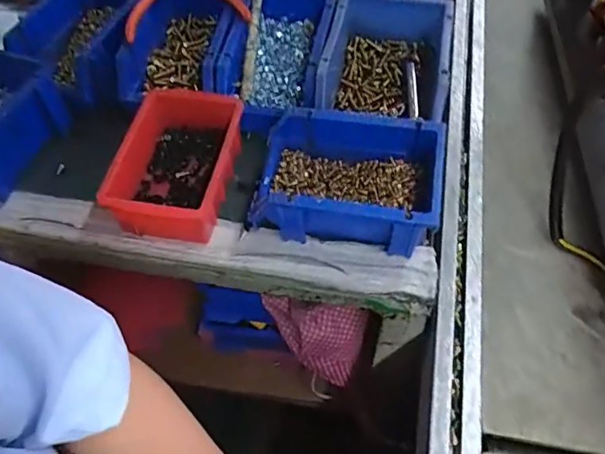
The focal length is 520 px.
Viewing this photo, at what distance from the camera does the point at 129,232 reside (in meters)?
0.478

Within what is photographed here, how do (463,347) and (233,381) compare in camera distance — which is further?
(233,381)

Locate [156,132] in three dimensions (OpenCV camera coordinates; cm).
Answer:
(-14.5, -9.4, 52.1)

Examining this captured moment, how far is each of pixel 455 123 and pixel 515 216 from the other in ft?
0.422

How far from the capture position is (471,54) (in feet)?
2.097

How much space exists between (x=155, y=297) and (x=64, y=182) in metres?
0.221

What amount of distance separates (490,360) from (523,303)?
2.59 inches

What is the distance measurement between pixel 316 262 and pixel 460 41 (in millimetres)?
377

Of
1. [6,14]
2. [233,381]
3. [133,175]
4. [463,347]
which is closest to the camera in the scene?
[463,347]

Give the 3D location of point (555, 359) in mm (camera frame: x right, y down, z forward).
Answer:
(216, 113, 442)

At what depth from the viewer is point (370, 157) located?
488mm

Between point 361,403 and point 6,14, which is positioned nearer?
point 6,14

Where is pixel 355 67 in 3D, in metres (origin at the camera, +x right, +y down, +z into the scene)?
(0.058, -0.174, 0.566)

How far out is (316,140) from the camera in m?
0.481

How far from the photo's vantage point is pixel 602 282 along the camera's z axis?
0.471 metres

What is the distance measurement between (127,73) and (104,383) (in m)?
0.347

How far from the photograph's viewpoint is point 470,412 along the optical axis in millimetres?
417

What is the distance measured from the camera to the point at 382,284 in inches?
17.79

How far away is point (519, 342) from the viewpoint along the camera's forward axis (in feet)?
1.472

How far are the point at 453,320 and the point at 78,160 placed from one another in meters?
0.396

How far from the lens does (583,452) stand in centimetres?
40.3

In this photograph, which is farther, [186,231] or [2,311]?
[186,231]

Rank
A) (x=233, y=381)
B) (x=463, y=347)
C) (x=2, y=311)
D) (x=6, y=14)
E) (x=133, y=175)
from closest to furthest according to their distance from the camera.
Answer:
1. (x=2, y=311)
2. (x=463, y=347)
3. (x=133, y=175)
4. (x=6, y=14)
5. (x=233, y=381)
